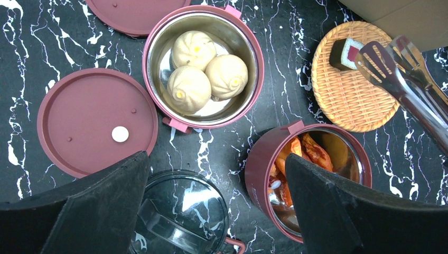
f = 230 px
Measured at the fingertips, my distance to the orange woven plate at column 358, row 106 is 33.1 cm.
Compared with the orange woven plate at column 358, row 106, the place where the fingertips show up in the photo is lower.
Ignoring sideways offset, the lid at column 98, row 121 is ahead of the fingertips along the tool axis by 11.7 cm.
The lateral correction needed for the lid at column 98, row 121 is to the left.
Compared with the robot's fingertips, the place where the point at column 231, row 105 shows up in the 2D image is higher.
